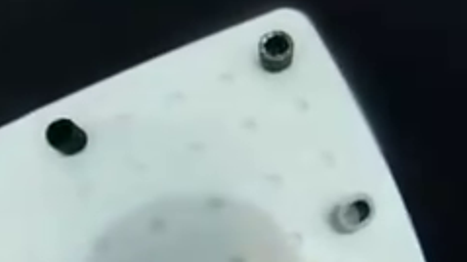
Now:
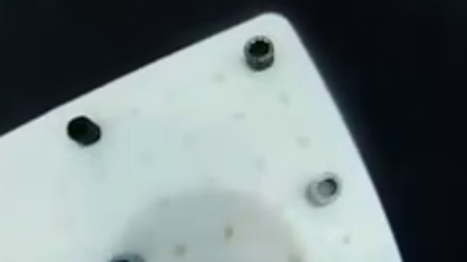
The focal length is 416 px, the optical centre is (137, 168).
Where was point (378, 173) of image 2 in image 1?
[411, 197]
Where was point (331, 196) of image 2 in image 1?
[359, 222]
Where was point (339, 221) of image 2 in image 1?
[367, 253]
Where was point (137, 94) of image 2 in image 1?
[131, 96]
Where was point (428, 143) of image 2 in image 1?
[464, 161]
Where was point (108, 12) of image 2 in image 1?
[101, 4]
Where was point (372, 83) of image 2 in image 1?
[402, 90]
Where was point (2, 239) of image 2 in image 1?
out of view
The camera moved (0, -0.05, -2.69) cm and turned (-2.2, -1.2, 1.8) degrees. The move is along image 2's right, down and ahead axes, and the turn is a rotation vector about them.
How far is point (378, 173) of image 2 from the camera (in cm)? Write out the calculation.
In image 1: (411, 197)
Lens distortion: too large to triangulate
Estimated depth ≈ 14.1 cm
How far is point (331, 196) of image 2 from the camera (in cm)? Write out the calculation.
In image 1: (359, 222)
Lens distortion: too large to triangulate
Estimated depth ≈ 13.6 cm
